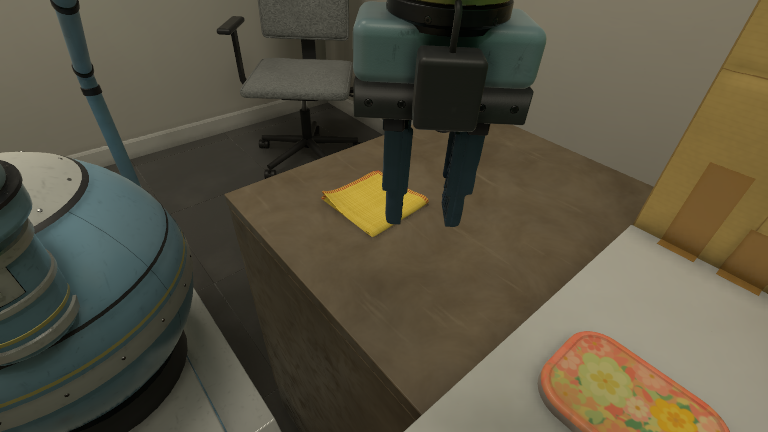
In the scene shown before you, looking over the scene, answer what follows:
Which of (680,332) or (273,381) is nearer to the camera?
(680,332)

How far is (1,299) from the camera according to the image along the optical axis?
1.611ft

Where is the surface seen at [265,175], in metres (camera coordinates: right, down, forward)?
(-0.578, -0.198, 1.947)

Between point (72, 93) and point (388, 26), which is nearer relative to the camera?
point (388, 26)

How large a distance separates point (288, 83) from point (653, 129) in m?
1.398

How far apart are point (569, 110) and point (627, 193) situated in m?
0.866

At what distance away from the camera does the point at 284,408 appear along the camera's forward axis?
1.113 meters

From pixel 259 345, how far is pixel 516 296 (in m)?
0.980

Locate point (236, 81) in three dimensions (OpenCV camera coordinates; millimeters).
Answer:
(-833, -760, 2254)

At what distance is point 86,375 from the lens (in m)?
0.628

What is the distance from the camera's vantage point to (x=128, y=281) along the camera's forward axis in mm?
668

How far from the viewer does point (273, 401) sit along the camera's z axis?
3.698ft

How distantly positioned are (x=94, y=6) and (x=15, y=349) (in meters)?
1.745

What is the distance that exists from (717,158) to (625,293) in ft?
0.658

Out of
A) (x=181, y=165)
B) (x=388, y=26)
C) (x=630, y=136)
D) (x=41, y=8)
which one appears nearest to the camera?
(x=388, y=26)

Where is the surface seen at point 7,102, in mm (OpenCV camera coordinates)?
(-1574, -475, 1668)

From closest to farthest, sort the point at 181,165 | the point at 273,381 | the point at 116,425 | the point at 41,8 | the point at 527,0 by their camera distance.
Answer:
the point at 116,425, the point at 273,381, the point at 527,0, the point at 41,8, the point at 181,165

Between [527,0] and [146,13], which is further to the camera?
[146,13]

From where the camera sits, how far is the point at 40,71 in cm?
168.7

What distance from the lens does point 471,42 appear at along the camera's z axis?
19.3cm

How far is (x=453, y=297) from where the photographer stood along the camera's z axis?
521mm

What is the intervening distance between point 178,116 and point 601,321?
225.8cm

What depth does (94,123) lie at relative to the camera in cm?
190.9
